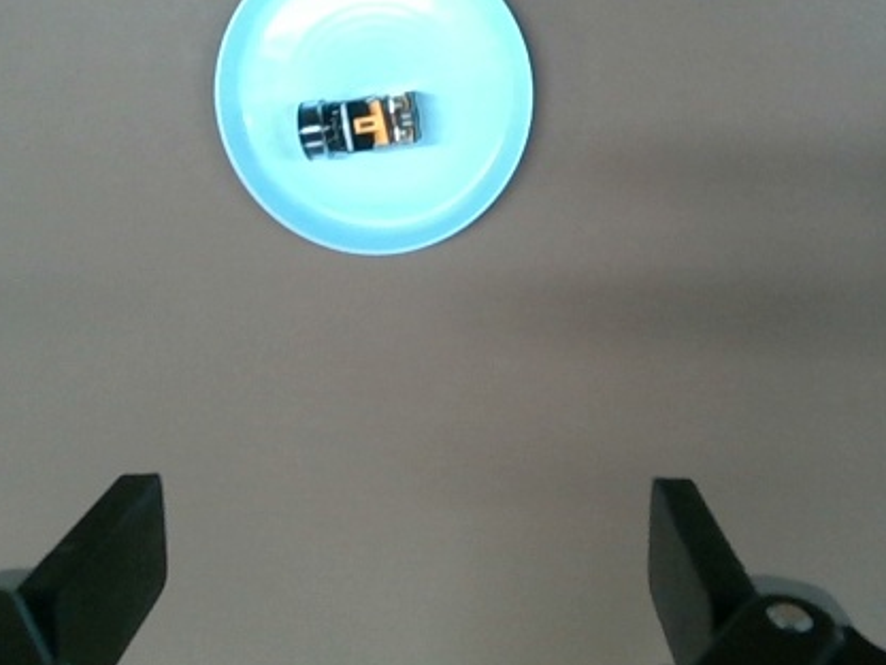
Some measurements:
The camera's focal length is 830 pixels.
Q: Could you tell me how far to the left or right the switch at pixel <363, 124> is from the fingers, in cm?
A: Left 4.4 cm
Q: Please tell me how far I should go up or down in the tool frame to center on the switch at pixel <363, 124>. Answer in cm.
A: Up 8.4 cm
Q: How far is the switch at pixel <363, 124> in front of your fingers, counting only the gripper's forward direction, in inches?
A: About 12.2 in
